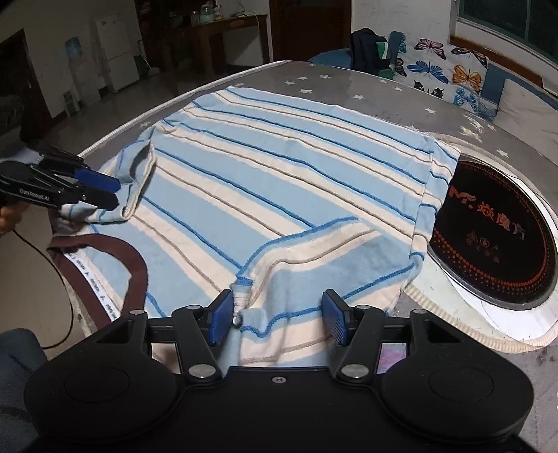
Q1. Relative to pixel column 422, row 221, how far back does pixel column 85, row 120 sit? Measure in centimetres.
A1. 230.6

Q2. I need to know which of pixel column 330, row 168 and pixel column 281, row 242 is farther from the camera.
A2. pixel column 330, row 168

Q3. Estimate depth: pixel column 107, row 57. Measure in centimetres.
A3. 264.4

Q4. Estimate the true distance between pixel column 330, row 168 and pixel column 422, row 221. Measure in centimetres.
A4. 11.2

